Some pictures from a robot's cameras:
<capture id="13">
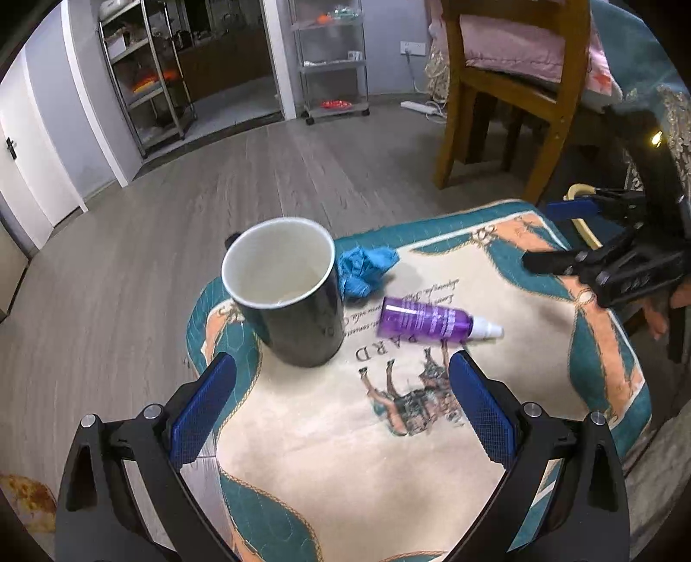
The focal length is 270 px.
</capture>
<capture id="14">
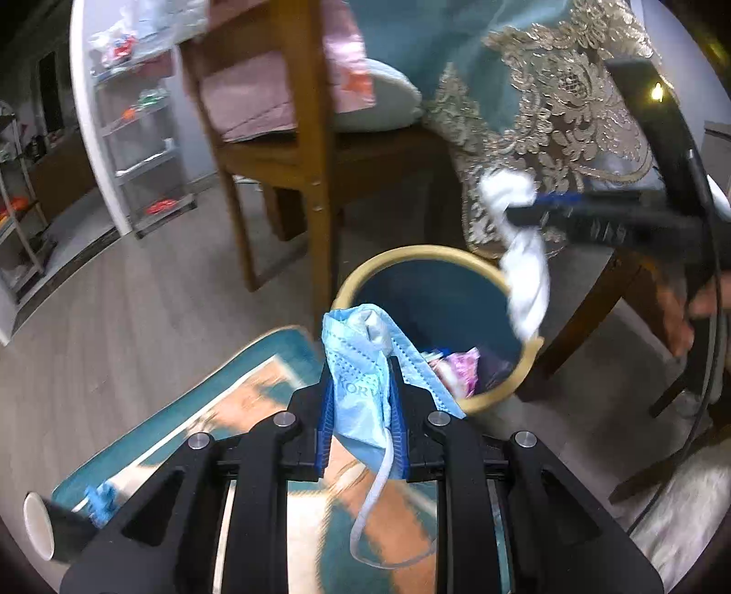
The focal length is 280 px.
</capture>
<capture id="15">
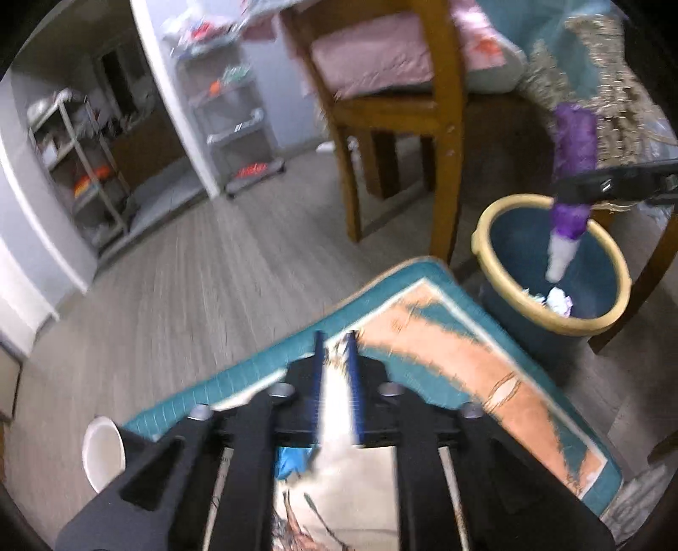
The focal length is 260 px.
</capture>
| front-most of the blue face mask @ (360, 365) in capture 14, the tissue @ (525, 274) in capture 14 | blue face mask |
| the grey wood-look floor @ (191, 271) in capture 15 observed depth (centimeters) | 88.5 |
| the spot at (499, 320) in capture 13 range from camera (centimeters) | 25.3 |
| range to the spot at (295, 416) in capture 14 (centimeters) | 7.8 |
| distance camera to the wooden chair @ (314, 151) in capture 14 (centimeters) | 30.6 |
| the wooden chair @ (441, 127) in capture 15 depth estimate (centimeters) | 31.8 |
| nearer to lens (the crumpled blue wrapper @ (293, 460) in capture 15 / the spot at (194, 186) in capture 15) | crumpled blue wrapper @ (293, 460) in capture 15 |
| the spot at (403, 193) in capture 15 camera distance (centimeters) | 90.2 |
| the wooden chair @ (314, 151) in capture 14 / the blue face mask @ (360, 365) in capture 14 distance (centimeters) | 28.7 |
